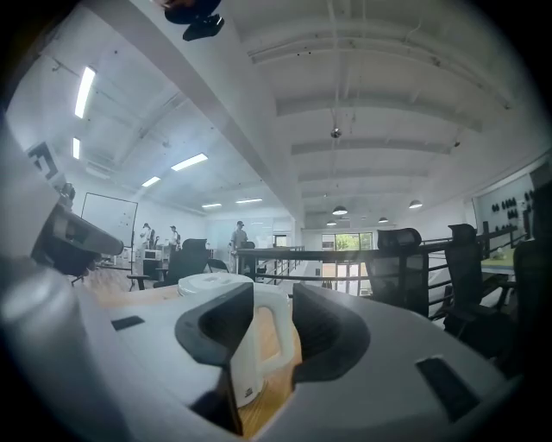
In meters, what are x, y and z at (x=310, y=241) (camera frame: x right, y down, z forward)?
(1.576, 1.106, 5.883)

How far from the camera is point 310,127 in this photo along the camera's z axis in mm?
2650

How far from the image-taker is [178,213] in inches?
214.90

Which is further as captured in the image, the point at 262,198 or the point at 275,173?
the point at 262,198

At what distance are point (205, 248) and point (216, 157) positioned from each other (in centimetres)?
326.2

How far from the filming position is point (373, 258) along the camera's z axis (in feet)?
2.393

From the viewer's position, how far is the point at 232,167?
4.136 m

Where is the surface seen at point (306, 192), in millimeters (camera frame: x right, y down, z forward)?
(1319, -1108, 5666)

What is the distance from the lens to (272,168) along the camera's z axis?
212.0 centimetres

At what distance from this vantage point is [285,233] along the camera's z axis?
19.158ft

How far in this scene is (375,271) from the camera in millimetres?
693

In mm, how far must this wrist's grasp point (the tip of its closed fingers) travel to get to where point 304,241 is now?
6141

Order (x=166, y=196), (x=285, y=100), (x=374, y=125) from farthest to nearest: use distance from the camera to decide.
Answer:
1. (x=166, y=196)
2. (x=374, y=125)
3. (x=285, y=100)

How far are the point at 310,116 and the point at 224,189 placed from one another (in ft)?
15.280

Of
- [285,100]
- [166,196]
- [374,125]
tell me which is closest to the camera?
[285,100]

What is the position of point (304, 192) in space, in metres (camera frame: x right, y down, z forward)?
(1.245, -1.111, 5.687)

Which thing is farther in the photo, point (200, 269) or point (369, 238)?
point (369, 238)

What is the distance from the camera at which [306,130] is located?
2.772m

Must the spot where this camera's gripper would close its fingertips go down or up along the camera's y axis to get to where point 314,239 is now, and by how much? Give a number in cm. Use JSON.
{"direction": "down", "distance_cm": 97.0}

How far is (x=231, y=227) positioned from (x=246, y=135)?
5567 mm

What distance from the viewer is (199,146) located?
3.005m

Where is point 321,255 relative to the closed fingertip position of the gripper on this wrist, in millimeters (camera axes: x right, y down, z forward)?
(391, 281, 963)

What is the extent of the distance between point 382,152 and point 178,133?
5.610 metres

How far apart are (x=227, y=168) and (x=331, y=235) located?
17.063ft

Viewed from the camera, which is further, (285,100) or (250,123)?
(285,100)

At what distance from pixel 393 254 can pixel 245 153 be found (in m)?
1.775

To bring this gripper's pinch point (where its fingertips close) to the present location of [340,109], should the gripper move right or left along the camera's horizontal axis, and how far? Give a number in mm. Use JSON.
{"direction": "right", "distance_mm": 1226}
